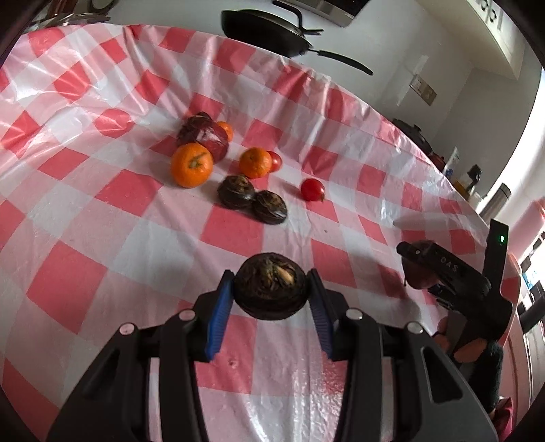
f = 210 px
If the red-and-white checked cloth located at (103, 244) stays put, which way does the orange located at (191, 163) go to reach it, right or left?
left

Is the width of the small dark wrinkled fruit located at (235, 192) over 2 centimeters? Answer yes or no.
yes

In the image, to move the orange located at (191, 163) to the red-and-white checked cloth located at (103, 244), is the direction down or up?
down

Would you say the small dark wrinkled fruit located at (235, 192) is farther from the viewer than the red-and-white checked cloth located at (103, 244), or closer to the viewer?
farther

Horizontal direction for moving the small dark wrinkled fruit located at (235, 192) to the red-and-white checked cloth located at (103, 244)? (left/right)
left

